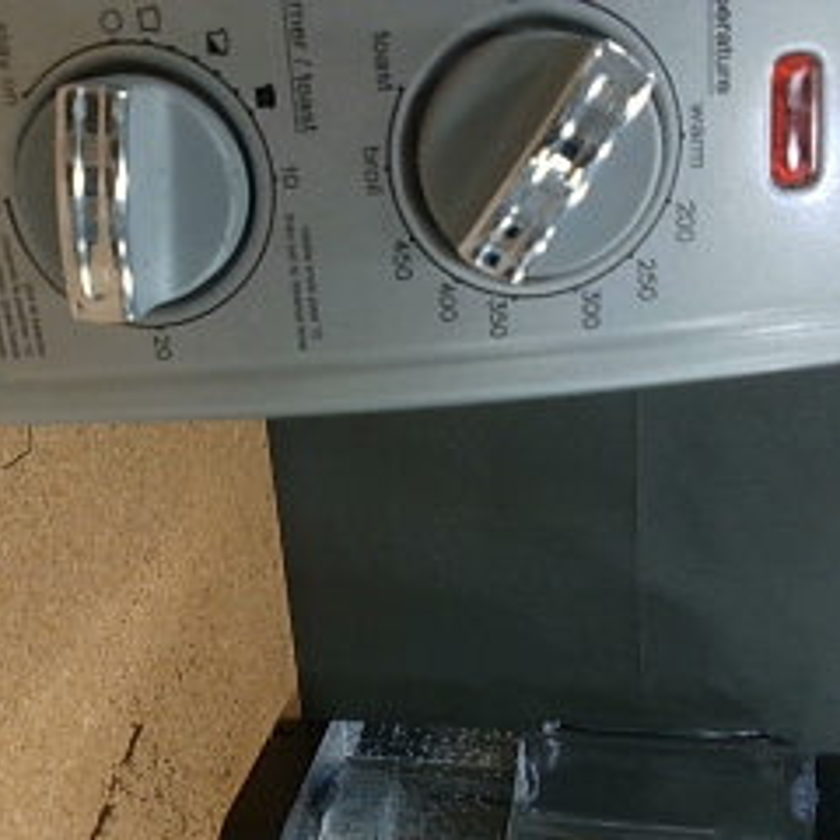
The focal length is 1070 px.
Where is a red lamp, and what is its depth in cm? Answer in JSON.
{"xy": [799, 124], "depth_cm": 15.8}
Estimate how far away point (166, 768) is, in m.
0.45
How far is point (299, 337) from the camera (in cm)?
17.1
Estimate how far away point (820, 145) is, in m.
0.16
